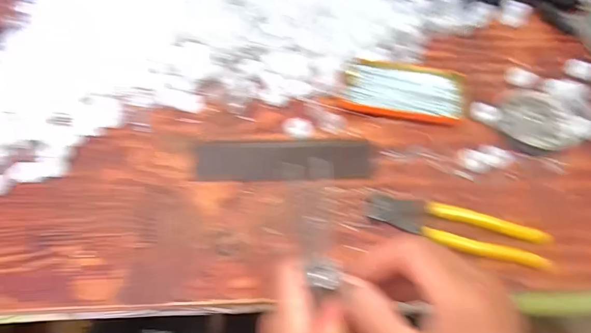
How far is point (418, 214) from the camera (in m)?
0.38
